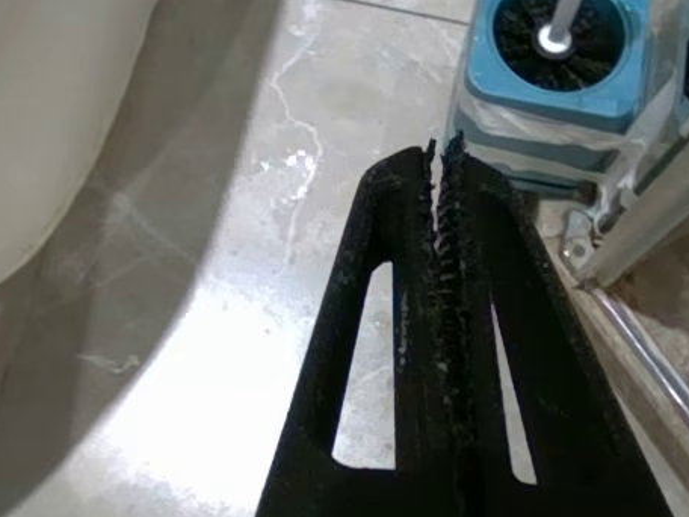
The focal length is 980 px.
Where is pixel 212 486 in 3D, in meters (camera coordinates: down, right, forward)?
(0.138, -0.082, 0.595)

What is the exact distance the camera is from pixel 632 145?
1.714 ft

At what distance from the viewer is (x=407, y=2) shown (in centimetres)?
69.3

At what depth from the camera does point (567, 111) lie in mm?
521

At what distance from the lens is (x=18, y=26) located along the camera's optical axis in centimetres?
48.1

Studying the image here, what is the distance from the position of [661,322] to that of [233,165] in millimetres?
291

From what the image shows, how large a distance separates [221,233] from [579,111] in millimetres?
246

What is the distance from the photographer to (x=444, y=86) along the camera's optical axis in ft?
2.253

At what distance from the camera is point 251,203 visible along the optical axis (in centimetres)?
64.3

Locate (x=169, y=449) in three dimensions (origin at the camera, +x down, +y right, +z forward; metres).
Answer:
(0.117, -0.109, 0.598)

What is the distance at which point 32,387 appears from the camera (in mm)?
602

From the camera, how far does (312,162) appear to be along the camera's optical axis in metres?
0.654

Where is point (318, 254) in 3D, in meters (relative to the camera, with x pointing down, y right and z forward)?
(-0.003, -0.019, 0.640)

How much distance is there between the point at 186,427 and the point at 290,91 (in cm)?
23.6

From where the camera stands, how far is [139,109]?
2.137 feet
